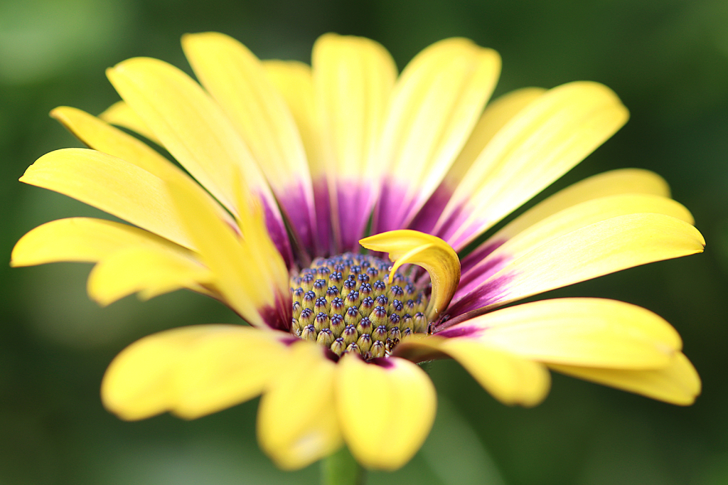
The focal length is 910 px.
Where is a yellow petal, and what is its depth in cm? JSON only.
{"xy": [576, 333], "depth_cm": 7.1}
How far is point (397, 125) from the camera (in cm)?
10.0
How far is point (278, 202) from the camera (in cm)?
10.0
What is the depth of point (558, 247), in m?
0.083
